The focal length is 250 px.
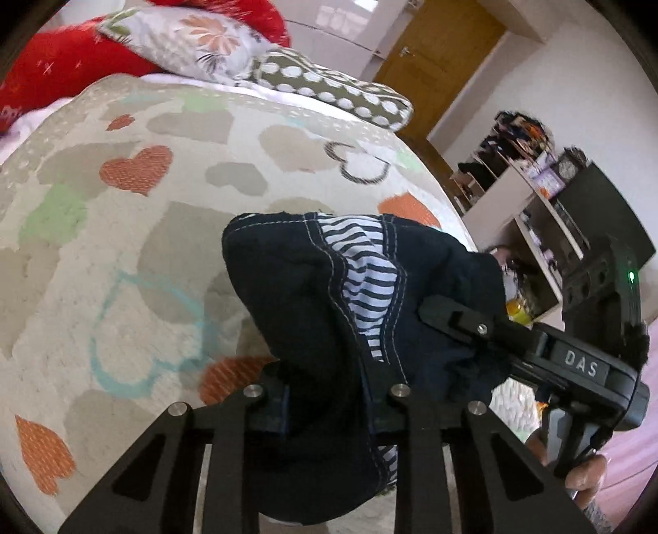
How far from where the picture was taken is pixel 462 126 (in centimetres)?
213.2

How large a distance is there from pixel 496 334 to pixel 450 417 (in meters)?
0.070

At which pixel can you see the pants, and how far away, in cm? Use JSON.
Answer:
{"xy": [296, 296], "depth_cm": 11.0}

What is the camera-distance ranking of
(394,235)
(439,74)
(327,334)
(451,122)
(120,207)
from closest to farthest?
(327,334)
(394,235)
(120,207)
(439,74)
(451,122)

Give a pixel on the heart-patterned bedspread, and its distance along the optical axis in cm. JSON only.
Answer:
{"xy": [123, 247], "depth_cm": 15.3}

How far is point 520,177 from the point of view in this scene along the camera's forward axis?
43.74 inches

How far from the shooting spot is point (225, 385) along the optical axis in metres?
0.138

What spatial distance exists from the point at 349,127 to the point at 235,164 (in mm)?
325

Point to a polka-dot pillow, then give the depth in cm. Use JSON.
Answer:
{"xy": [329, 90], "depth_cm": 47.7}

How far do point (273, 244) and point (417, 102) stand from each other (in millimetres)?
3020

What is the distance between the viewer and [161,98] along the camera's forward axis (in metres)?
0.274

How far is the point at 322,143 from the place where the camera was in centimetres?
35.7

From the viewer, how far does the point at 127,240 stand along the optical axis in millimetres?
157

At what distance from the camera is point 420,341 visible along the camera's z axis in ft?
0.413

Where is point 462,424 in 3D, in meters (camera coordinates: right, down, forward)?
(0.042, 0.045, 0.059)

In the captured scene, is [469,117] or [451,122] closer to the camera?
[469,117]

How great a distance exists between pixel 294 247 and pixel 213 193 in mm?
149

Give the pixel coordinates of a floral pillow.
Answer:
(193,41)

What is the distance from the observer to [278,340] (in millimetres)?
103

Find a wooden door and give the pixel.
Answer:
(436, 49)

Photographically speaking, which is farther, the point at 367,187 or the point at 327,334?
the point at 367,187

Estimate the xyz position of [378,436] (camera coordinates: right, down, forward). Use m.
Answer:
(0.015, 0.047, 0.062)
